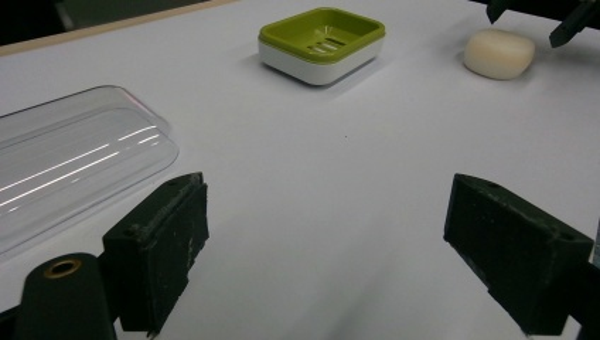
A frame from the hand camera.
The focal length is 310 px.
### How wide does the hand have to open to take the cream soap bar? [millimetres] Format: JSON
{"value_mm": 66}

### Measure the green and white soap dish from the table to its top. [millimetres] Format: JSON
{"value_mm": 37}

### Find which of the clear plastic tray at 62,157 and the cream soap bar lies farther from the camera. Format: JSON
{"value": "cream soap bar"}

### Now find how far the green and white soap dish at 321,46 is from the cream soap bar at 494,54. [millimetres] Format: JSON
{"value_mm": 190}

